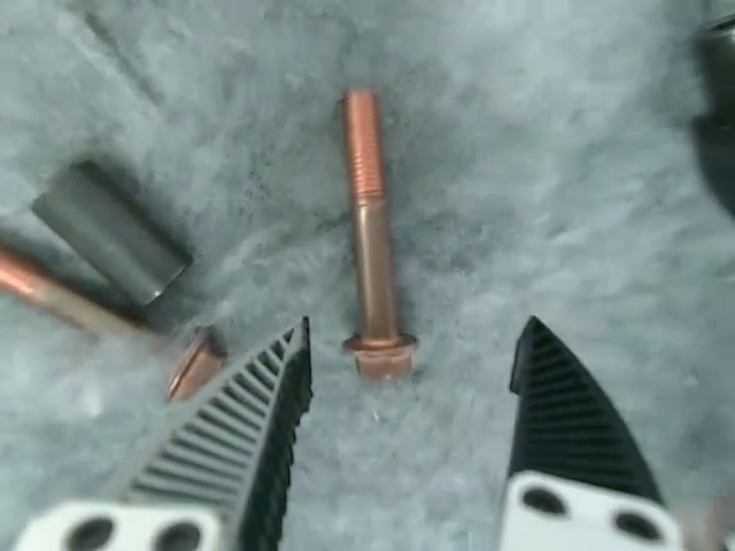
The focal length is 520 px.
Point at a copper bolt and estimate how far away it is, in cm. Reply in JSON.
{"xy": [370, 230], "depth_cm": 13.1}
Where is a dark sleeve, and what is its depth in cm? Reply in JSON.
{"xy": [109, 230], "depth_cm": 12.6}
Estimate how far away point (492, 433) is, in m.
0.149
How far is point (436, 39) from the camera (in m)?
0.128
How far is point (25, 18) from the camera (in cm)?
12.2
